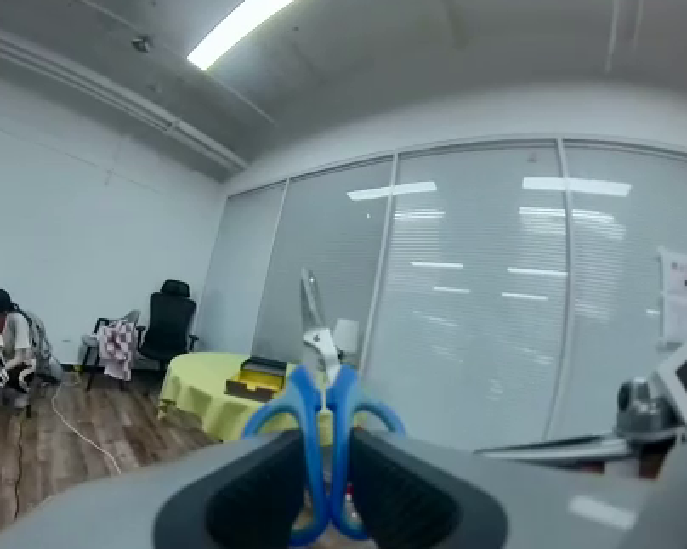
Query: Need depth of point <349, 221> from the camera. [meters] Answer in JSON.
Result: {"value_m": 1.95}
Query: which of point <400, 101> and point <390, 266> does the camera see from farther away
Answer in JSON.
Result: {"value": "point <400, 101>"}
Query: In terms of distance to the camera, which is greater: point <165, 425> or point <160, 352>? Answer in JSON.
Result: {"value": "point <160, 352>"}
